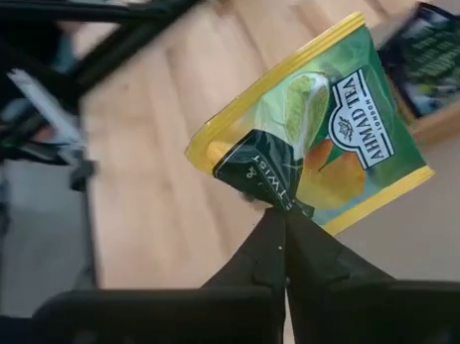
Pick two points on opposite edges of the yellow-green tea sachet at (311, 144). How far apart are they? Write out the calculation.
Actual size ≈ 6.3 cm
Edges: (266, 73), (359, 220)
Size in the image = √((359 − 266)² + (220 − 73)²) = 174 px
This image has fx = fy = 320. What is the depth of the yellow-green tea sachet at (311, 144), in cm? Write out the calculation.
Distance from the camera = focal length × actual size / size in the image = 320 × 6.3 / 174 = 11.6 cm
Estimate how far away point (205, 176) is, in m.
0.408
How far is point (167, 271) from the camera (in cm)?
39.2
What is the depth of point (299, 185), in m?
0.112
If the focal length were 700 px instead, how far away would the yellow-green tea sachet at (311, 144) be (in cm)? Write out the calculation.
Distance from the camera = focal length × actual size / size in the image = 700 × 6.3 / 174 = 25.3 cm
